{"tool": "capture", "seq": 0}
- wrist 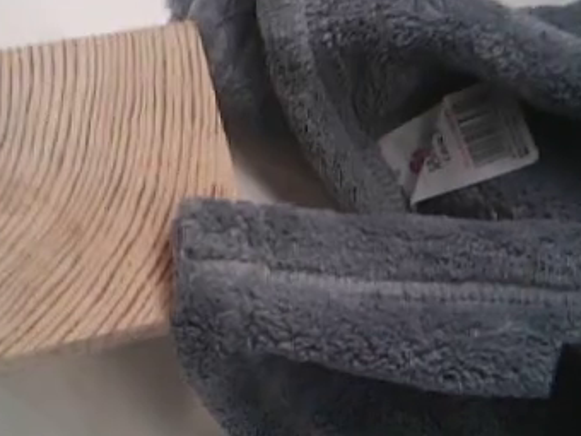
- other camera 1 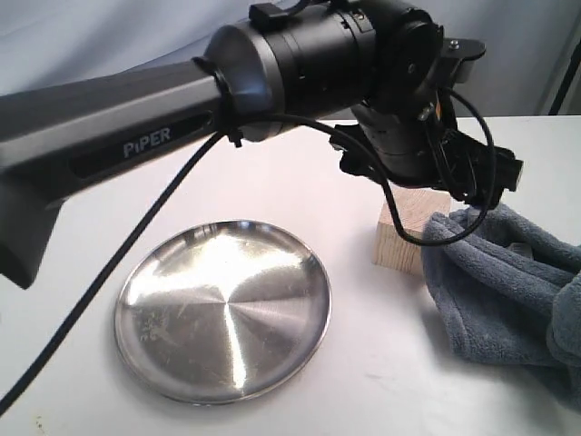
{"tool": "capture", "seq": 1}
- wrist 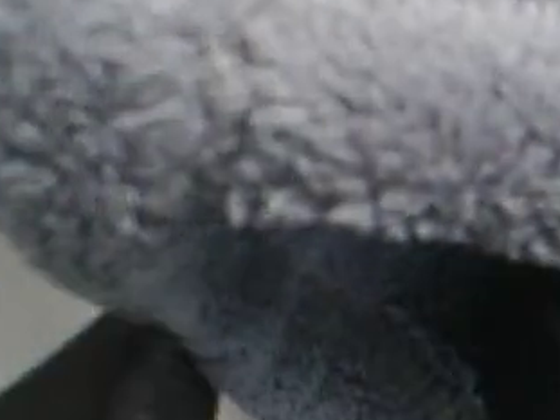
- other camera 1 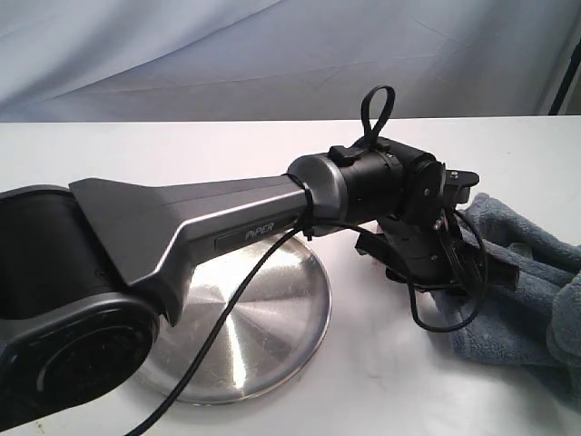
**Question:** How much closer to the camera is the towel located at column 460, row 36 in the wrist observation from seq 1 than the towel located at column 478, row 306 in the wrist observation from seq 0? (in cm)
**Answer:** 16 cm

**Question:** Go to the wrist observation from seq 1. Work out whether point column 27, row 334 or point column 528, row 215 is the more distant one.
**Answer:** Point column 27, row 334

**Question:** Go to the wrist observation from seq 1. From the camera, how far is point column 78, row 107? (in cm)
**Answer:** 6 cm

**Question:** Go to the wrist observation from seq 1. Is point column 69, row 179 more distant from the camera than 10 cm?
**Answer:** No

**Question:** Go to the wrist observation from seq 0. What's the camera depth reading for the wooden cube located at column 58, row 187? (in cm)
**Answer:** 21 cm

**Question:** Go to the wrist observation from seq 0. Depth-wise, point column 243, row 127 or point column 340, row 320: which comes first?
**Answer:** Point column 340, row 320

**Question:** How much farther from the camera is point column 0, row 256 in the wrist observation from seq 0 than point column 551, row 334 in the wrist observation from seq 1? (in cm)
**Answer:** 11 cm

